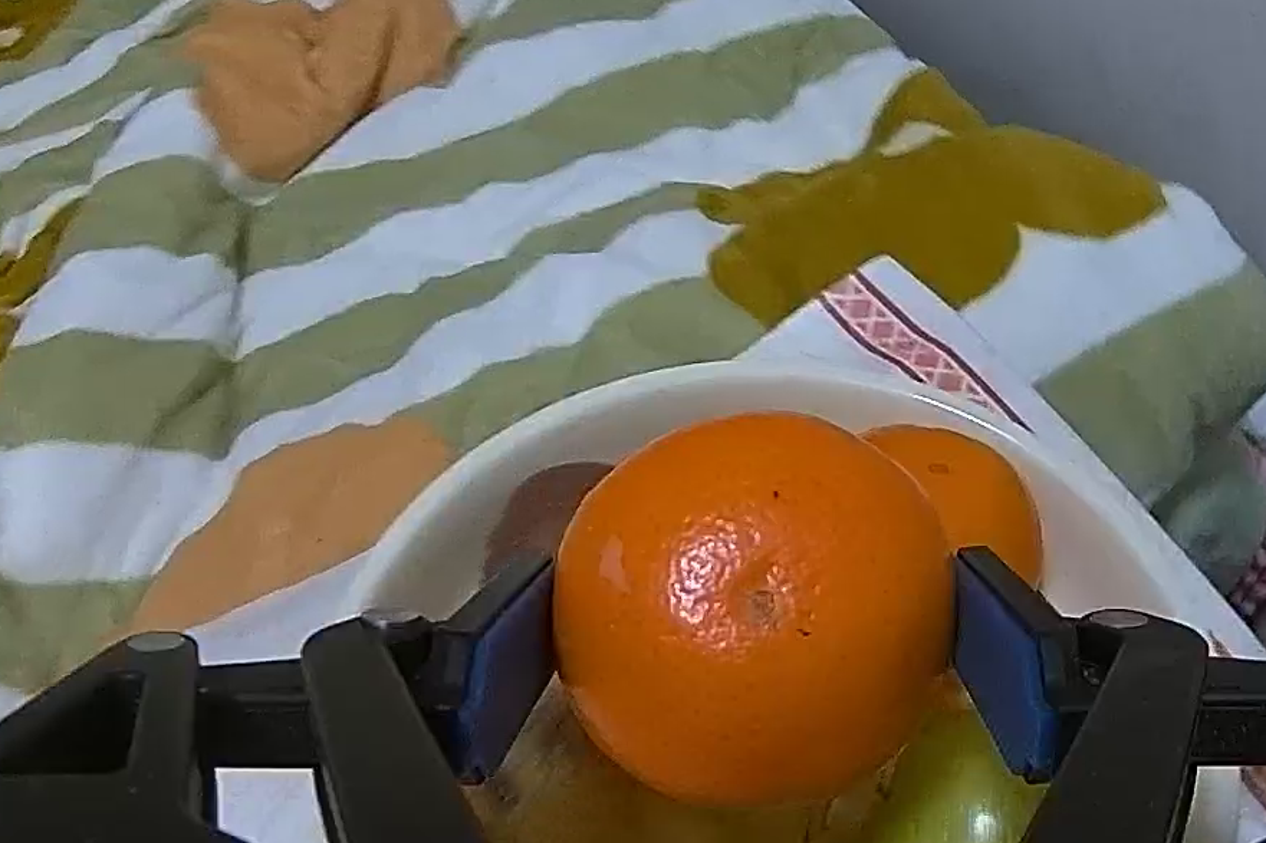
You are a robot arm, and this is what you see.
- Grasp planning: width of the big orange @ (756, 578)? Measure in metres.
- Probably around 0.05 metres.
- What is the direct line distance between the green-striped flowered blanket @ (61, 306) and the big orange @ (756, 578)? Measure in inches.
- Around 22 inches, point to point.
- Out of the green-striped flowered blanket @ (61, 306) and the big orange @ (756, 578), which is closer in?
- The big orange is nearer.
